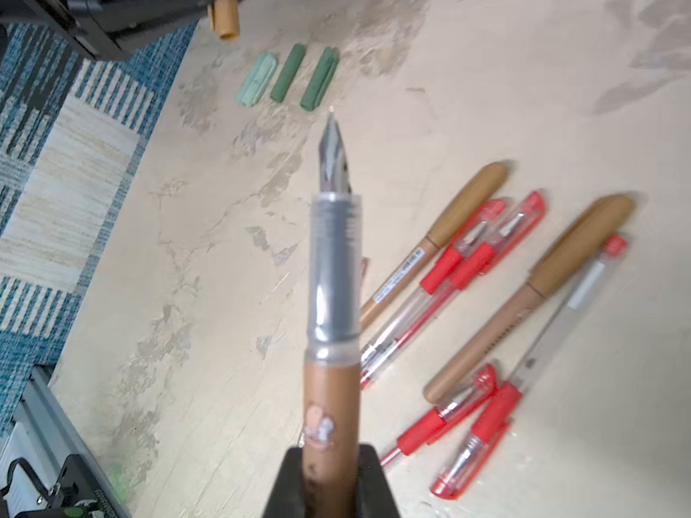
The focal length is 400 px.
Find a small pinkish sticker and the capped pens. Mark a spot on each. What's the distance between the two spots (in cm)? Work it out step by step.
Small pinkish sticker: pixel (318, 428), depth: about 7.7 cm
Capped pens: pixel (584, 240), depth: about 19.4 cm
Gap in the image plane: about 13.1 cm
Depth gap = 19.4 - 7.7 = 11.7 cm
Distance = sqrt(gap in the image plane^2 + depth gap^2) = sqrt(13.1^2 + 11.7^2) = 17.6 cm
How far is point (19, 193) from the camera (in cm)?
54.9
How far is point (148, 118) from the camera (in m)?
0.65
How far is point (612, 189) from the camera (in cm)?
20.4
